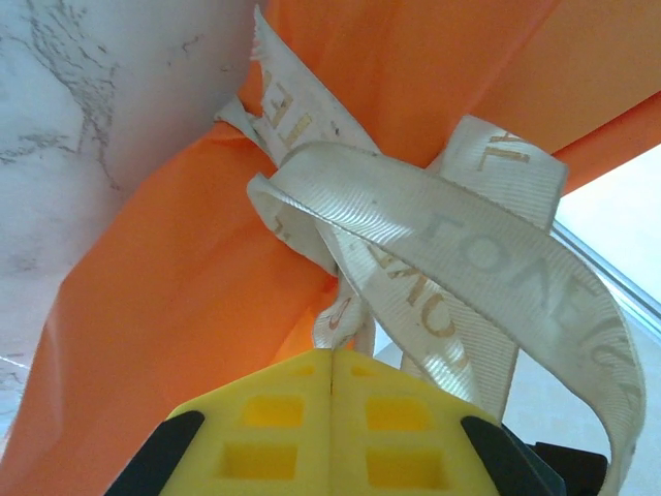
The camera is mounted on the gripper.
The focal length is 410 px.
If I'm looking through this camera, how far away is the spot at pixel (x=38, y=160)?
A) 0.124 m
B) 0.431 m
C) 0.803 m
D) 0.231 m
A)
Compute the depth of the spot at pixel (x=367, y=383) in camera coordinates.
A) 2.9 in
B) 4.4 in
A)
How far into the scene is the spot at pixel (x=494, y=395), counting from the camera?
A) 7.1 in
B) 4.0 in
B)
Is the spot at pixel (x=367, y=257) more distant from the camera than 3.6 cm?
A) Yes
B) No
A)
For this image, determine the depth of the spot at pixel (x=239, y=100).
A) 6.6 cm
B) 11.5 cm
B)
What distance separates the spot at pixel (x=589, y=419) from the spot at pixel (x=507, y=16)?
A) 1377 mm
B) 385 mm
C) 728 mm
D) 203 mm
C)
